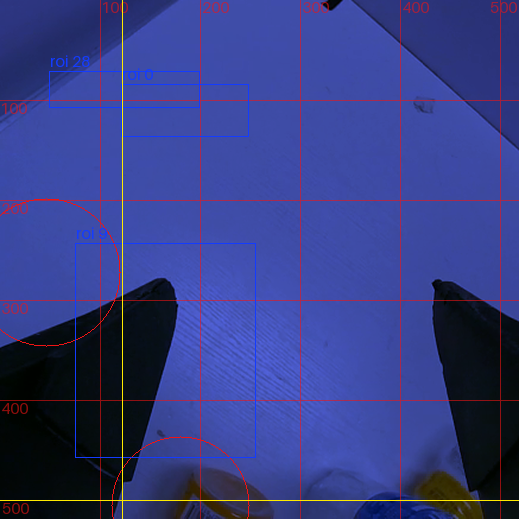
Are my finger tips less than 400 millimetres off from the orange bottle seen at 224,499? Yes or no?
yes
